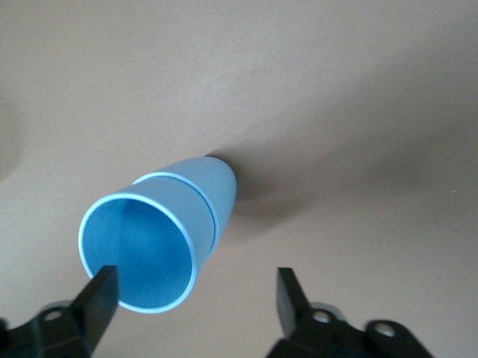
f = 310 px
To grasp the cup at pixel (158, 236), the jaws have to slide left.
